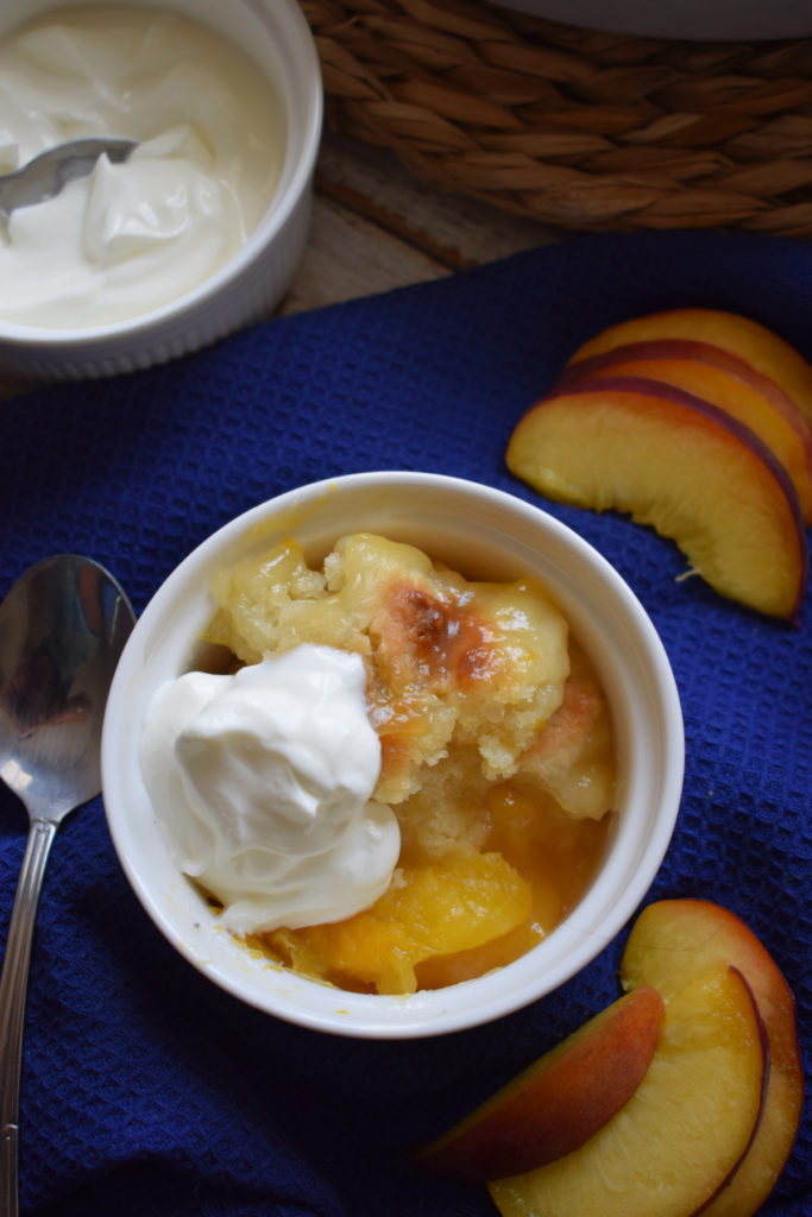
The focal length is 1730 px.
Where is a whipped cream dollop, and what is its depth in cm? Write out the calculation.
Position in the image: (271, 788)
Edges: (231, 675), (322, 921)
Apparent size = √((322 - 231)² + (921 - 675)²) = 262 px
Actual size ≈ 4.2 cm
Distance from the camera = focal length × actual size / apparent size = 1730 × 4.2 / 262 = 27.7 cm
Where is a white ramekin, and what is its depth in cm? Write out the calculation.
Position in the image: (472, 550)
Edges: (137, 891), (639, 604)
Apparent size = √((639 - 137)² + (891 - 604)²) = 578 px
Actual size ≈ 9.6 cm
Distance from the camera = focal length × actual size / apparent size = 1730 × 9.6 / 578 = 28.7 cm
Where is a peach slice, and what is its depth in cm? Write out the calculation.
Position in the image: (556, 1096)
Edges: (445, 1173), (663, 1013)
Apparent size = √((663 - 445)² + (1173 - 1013)²) = 270 px
Actual size ≈ 4.8 cm
Distance from the camera = focal length × actual size / apparent size = 1730 × 4.8 / 270 = 30.8 cm
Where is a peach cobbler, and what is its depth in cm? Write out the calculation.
Position in the image: (444, 752)
Edges: (373, 537), (509, 960)
Apparent size = √((509 - 373)² + (960 - 537)²) = 444 px
Actual size ≈ 7.4 cm
Distance from the camera = focal length × actual size / apparent size = 1730 × 7.4 / 444 = 28.8 cm
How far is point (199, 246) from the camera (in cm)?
33.3
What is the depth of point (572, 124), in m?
0.336
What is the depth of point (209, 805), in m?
0.273
